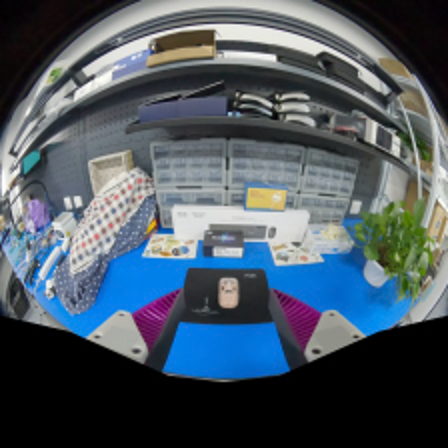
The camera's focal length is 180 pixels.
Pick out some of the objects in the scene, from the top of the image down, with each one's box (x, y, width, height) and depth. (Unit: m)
1. dark blue box: [138, 96, 90, 26]; 0.432 m
2. clear plastic container: [150, 138, 76, 50]; 0.617 m
3. white woven basket: [88, 150, 46, 46]; 0.756 m
4. polka dot cloth: [70, 168, 84, 106]; 0.524 m
5. yellow and blue box: [244, 182, 44, 30]; 0.603 m
6. clear plastic container: [226, 190, 72, 18]; 0.677 m
7. clear plastic container: [296, 194, 54, 30]; 0.693 m
8. small dark box: [202, 230, 42, 28]; 0.621 m
9. illustrated paper card: [142, 234, 56, 26]; 0.672 m
10. illustrated paper card: [270, 242, 54, 24]; 0.648 m

